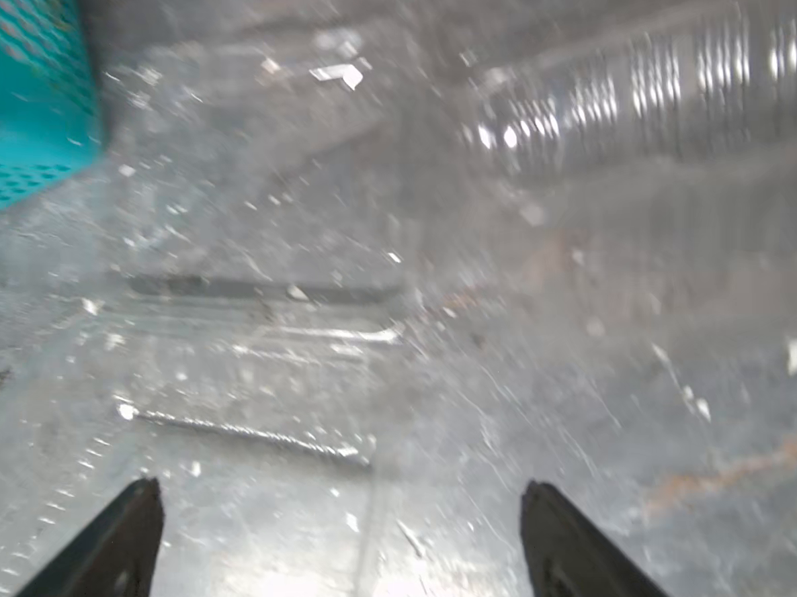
How far left/right, up/down and in/out from the fingertips is the teal basket at (15, 133)? Answer: left: 13.9 centimetres, up: 4.3 centimetres and forward: 12.2 centimetres
